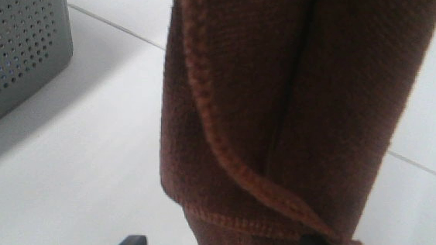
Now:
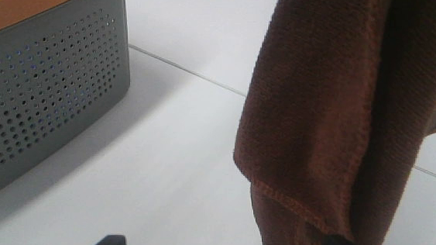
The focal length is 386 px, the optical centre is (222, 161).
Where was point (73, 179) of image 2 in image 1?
[1, 165]
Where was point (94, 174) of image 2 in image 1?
[26, 159]
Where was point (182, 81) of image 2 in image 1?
[134, 50]
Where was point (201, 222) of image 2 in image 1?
[151, 213]
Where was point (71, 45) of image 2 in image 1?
out of view
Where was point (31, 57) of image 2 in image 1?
out of view
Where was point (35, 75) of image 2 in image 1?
out of view
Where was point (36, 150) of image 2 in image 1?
out of view
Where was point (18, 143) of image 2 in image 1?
out of view
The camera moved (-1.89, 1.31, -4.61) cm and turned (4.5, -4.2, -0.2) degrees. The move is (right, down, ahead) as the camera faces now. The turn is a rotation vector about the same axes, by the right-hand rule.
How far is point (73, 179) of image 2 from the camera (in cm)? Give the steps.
Same point in image 1: (1, 165)
Lens distortion: small
Without the rotation = (1, 165) rotated by (-4.5, 4.2, 0.2) degrees = (36, 194)
Disparity in x = 36 - 73 = -37 px
Pixels from centre = 36 - 222 = -186 px
Depth = (focal length * move right - pixels from centre * move ahead) / disparity = (386 * (-1.89) - (-186) * (-4.61)) / (-37) = (-729.54 - 857.46) / (-37) = -1587 / (-37) = 42.9 cm
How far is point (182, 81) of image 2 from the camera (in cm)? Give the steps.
Same point in image 1: (134, 50)
Lens distortion: small
Without the rotation = (134, 50) rotated by (-4.5, 4.2, 0.2) degrees = (165, 83)
Disparity in x = 165 - 182 = -17 px
Pixels from centre = 165 - 222 = -57 px
Depth = (focal length * move right - pixels from centre * move ahead) / disparity = (386 * (-1.89) - (-57) * (-4.61)) / (-17) = (-729.54 - 262.77) / (-17) = -992.31 / (-17) = 58.4 cm
